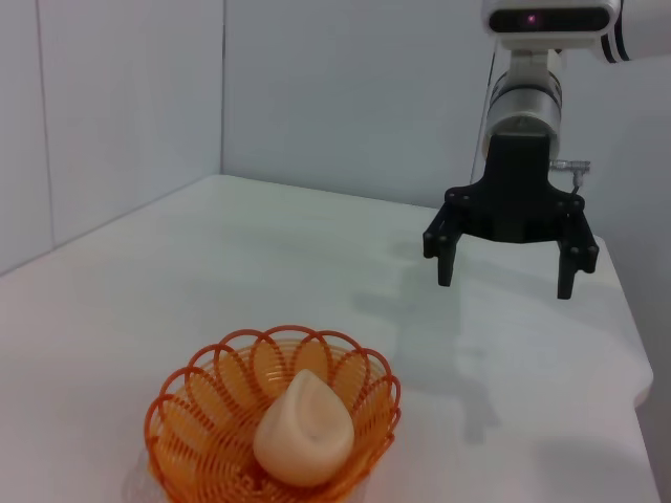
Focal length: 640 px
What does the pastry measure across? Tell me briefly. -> Something like 5.0 cm.
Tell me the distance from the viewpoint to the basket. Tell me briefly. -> Close to 41.8 cm.
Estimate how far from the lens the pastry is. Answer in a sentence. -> The pastry sits about 34.7 cm away.
